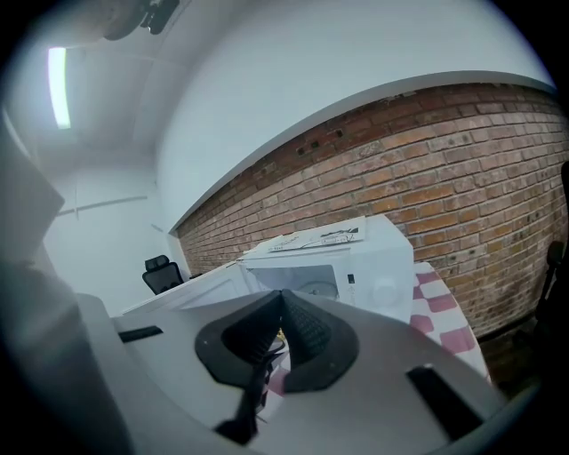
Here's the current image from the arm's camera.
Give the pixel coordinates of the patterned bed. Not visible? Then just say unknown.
unknown
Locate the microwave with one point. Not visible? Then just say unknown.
(356, 257)
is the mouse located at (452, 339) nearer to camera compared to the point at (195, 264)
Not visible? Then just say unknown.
unknown
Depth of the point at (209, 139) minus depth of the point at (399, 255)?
~57.7 cm
